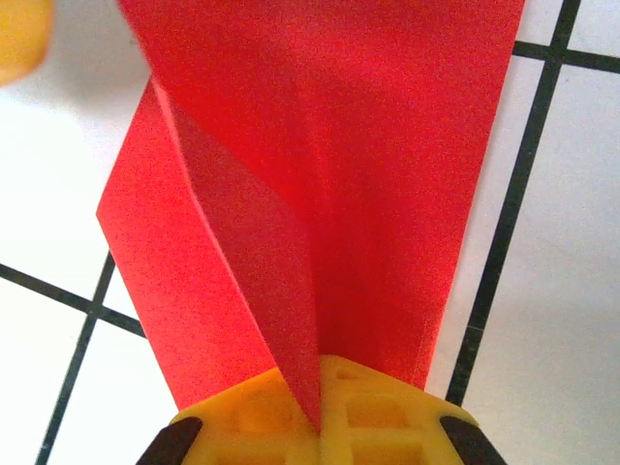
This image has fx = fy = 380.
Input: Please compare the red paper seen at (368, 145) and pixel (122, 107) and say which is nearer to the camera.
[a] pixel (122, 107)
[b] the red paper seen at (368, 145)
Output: b
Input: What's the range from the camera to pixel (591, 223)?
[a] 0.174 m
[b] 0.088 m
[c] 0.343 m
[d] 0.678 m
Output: b
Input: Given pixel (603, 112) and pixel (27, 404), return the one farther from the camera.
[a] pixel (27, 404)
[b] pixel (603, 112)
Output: a
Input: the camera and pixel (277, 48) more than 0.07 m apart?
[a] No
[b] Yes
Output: b
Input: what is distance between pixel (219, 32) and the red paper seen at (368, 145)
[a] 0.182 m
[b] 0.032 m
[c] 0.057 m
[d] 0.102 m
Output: c
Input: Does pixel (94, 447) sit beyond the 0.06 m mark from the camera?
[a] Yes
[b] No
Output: a
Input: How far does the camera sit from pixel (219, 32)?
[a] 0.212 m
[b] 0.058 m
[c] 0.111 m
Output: c
